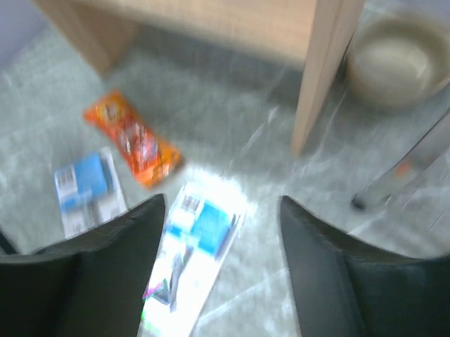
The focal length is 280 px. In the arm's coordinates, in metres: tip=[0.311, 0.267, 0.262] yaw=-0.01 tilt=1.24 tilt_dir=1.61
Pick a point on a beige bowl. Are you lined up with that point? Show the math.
Beige bowl: pixel (398, 60)
Where the gripper would land if lowered vertically: (254, 244)
Gap right in the picture ≈ 0.235 m
Gap up in the picture ≈ 0.275 m
Picture right, in the arm's axes = (cos(yaw), sin(yaw)) = (cos(-0.01), sin(-0.01)) = (1.000, -0.010)
Picture up, in the arm's axes = (-sin(yaw), cos(yaw)) = (0.010, 1.000)
Move = gap right × picture right + gap up × picture up = 0.235 × (1.000, -0.010) + 0.275 × (0.010, 1.000) = (0.238, 0.273) m
New position = tip + move = (0.311, 0.267) + (0.238, 0.273) = (0.549, 0.540) m
Length of the move = √(0.238² + 0.273²) = 0.362 m
Lined up (within 0.02 m)? 0.362 ≥ 0.02, so no
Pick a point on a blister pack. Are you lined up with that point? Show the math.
Blister pack: pixel (190, 260)
Where the gripper would land if lowered vertically: (254, 244)
Gap right in the picture ≈ -0.090 m
Gap up in the picture ≈ -0.021 m
Picture right, in the arm's axes = (cos(yaw), sin(yaw)) = (cos(-0.01), sin(-0.01)) = (1.000, -0.010)
Picture up, in the arm's axes = (-sin(yaw), cos(yaw)) = (0.010, 1.000)
Move = gap right × picture right + gap up × picture up = -0.090 × (1.000, -0.010) + (-0.021) × (0.010, 1.000) = (-0.090, -0.020) m
New position = tip + move = (0.311, 0.267) + (-0.090, -0.020) = (0.221, 0.247) m
Length of the move = √((-0.090)² + (-0.020)²) = 0.092 m
Lined up (within 0.02 m)? 0.092 ≥ 0.02, so no
